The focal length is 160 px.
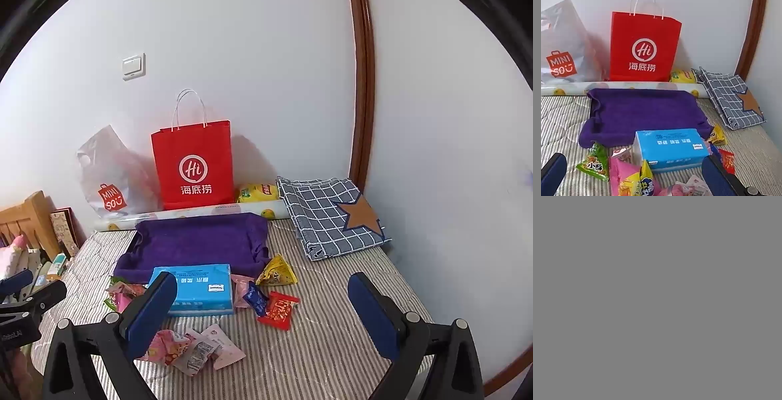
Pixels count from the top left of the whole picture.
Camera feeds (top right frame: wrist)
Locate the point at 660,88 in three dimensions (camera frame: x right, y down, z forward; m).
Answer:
(-0.003, -0.031, 0.564)

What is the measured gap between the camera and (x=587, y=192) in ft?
0.799

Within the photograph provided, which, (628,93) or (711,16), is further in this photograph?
(711,16)

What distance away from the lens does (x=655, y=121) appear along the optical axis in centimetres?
46.4

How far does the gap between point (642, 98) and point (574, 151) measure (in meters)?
0.286

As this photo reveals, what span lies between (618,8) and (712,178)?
622mm

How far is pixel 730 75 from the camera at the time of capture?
74.1 centimetres

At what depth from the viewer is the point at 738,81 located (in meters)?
0.719

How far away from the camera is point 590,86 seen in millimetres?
482

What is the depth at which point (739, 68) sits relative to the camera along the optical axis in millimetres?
826

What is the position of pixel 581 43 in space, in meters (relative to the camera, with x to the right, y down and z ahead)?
(-0.235, -0.171, 0.424)

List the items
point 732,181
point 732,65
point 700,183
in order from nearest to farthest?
1. point 732,181
2. point 700,183
3. point 732,65

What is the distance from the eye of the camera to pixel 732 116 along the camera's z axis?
523 millimetres

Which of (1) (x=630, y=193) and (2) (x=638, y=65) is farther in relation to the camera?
(2) (x=638, y=65)

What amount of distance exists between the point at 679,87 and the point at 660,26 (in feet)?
0.754

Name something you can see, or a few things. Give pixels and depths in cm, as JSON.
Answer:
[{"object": "red paper bag", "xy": [644, 49], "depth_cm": 52.9}, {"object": "blue tissue pack", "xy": [671, 149], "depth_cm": 31.7}, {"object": "purple towel", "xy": [644, 114], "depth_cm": 48.0}, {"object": "green packet", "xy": [594, 164], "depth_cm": 27.4}, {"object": "grey plastic bag", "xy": [555, 49], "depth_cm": 39.3}]

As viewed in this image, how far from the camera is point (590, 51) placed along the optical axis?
46.9cm

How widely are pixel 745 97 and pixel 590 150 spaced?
0.658 metres
